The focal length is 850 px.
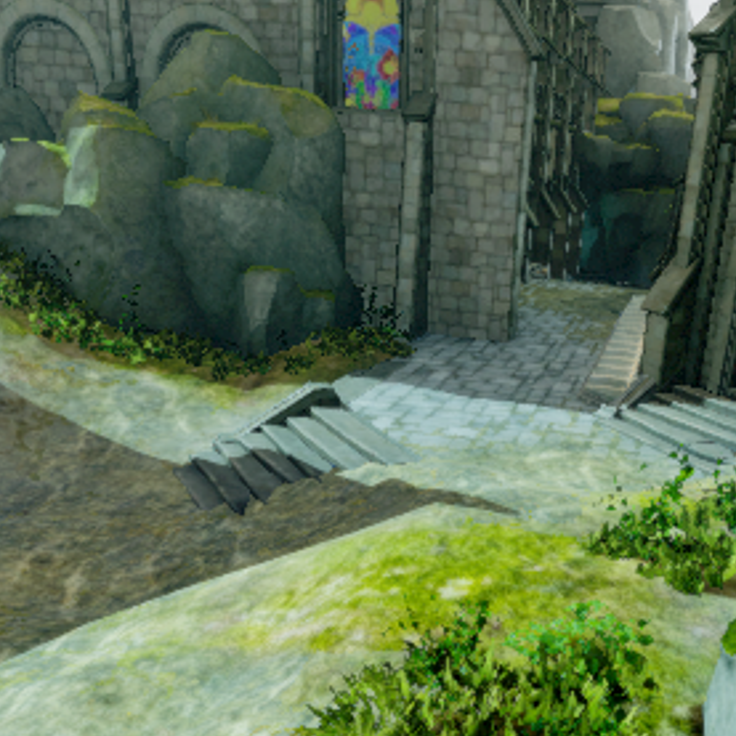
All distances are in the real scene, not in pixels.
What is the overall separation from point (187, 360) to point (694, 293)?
39.7ft

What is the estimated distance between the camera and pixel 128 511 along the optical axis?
15.5 m

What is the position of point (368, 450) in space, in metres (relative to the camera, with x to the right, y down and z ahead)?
(0.08, 1.54, 15.39)

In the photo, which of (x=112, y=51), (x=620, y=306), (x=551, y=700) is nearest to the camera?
(x=551, y=700)

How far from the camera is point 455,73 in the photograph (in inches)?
952

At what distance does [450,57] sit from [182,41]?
7768 millimetres

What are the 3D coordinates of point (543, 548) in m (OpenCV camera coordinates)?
(2.07, 2.12, 9.55)

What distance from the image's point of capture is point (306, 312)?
22971mm

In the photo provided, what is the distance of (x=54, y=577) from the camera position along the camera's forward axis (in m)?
12.9

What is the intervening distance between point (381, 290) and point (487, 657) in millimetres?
19373

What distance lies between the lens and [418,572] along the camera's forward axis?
29.3 feet

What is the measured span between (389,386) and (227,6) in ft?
40.8

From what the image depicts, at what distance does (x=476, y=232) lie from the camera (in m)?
24.8

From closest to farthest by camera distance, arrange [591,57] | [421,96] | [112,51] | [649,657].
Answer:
[649,657], [421,96], [112,51], [591,57]

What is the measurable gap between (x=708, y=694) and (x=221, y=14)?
23961 millimetres

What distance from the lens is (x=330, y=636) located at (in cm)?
788

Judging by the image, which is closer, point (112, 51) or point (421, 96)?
point (421, 96)

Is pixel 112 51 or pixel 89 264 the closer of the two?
pixel 89 264

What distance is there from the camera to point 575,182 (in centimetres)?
5240

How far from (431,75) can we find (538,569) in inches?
727

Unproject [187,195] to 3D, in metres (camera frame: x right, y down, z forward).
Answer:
(-4.17, -3.98, 22.76)

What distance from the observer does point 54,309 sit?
2265cm

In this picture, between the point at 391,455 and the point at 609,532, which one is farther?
the point at 391,455
